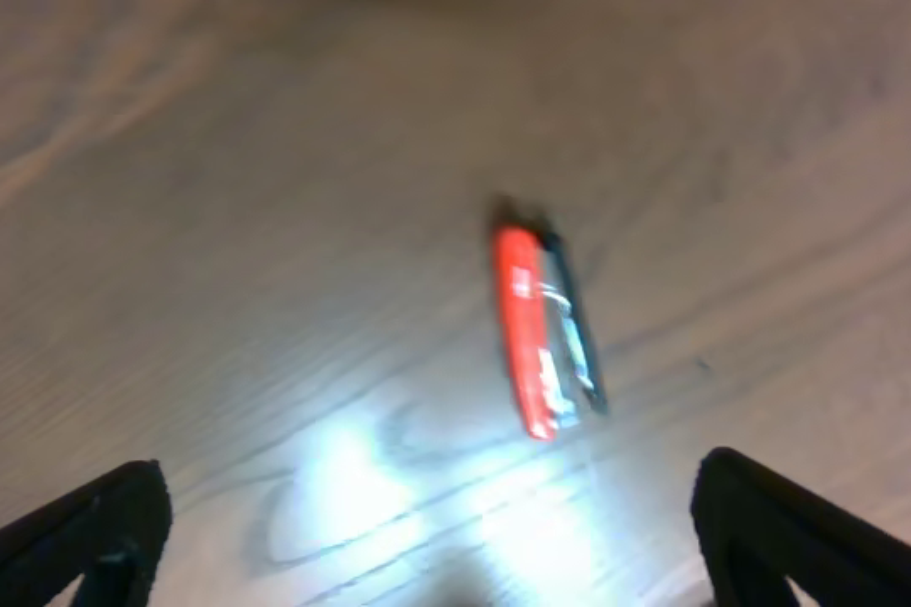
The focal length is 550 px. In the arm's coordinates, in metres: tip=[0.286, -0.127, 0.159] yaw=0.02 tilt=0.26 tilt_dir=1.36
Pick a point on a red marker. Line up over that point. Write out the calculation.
Red marker: at (527, 338)
Spot straight below the gripper: (402, 313)
Gap right in the image ≈ 0.056 m
Gap up in the image ≈ -0.007 m
Image right, in the arm's axes = (cos(yaw), sin(yaw)) = (cos(0.02), sin(0.02)) = (1.000, 0.020)
Image up, in the arm's axes = (-sin(yaw), cos(yaw)) = (-0.020, 1.000)
Move = gap right × image right + gap up × image up = 0.056 × (1.000, 0.020) + (-0.007) × (-0.020, 1.000) = (0.056, -0.006) m
Target = tip + move = (0.286, -0.127) + (0.056, -0.006) = (0.342, -0.133) m
Distance to move = √(0.056² + (-0.006)²) = 0.056 m
Lined up already (within 0.02 m)? 0.056 ≥ 0.02, so no
